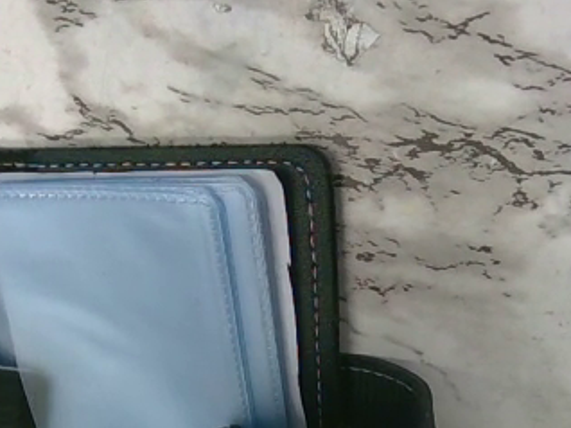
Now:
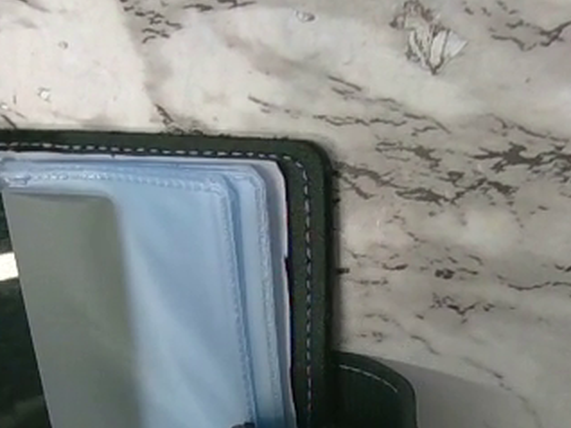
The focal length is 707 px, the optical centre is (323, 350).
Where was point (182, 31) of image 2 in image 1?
[96, 20]
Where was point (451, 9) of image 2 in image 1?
[364, 3]
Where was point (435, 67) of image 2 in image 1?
[350, 58]
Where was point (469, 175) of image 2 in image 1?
[385, 161]
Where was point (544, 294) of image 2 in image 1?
[459, 273]
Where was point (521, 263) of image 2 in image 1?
[437, 244]
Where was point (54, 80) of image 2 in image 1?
out of view
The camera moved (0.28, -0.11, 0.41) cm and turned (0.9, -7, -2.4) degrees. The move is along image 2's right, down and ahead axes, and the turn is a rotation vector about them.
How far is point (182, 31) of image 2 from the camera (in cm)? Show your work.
In image 1: (96, 20)
Lens distortion: small
Without the rotation = (96, 20) rotated by (-0.9, 7, 2.4) degrees = (202, 36)
Shift in x = 202 - 182 = 20 px
Pixels from centre = 202 - 323 = -121 px
Depth = (focal length * move right - pixels from centre * move ahead) / shift = (707 * 0.28 - (-121) * 0.41) / 20 = (197.96 - (-49.61)) / 20 = 247.57 / 20 = 12.4 cm
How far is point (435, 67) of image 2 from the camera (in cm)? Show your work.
In image 1: (350, 58)
Lens distortion: small
Without the rotation = (350, 58) rotated by (-0.9, 7, 2.4) degrees = (449, 70)
Shift in x = 449 - 435 = 14 px
Pixels from centre = 449 - 323 = 126 px
Depth = (focal length * move right - pixels from centre * move ahead) / shift = (707 * 0.28 - 126 * 0.41) / 14 = (197.96 - 51.66) / 14 = 146.3 / 14 = 10.5 cm
